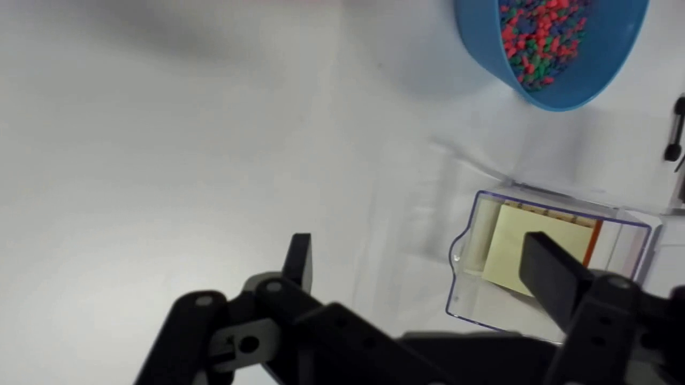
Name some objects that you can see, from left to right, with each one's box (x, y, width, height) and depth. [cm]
clear plastic box: [353, 145, 307, 197], 36.2 cm
blue bowl: [455, 0, 194, 111], 32.6 cm
yellow sticky note pad: [482, 205, 111, 91], 37.2 cm
colorful plastic pellet: [499, 0, 92, 91], 30.0 cm

